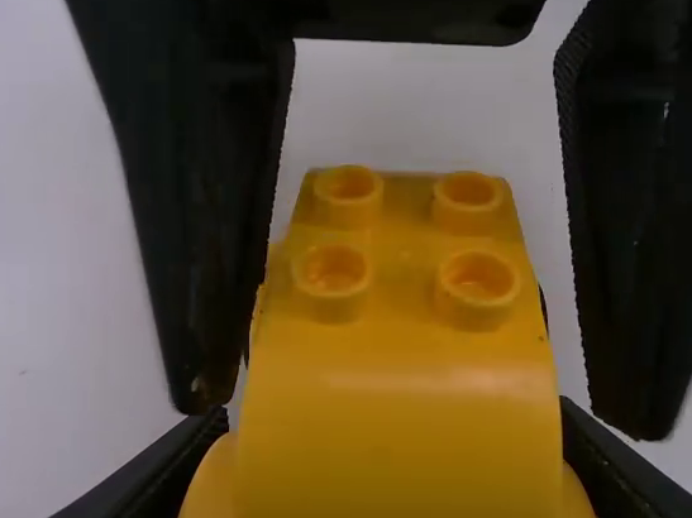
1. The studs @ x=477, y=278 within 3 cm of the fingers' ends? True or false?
False.
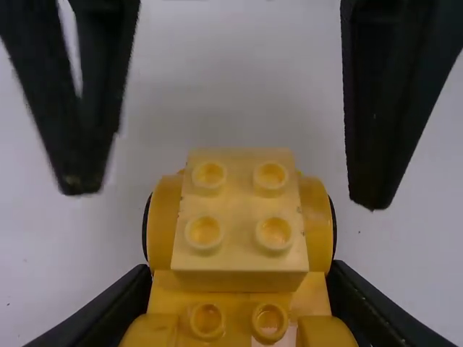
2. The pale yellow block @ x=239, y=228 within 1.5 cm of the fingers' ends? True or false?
False.
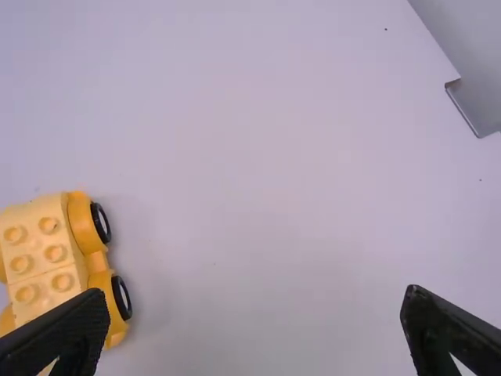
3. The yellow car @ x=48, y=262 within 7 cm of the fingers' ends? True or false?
False.
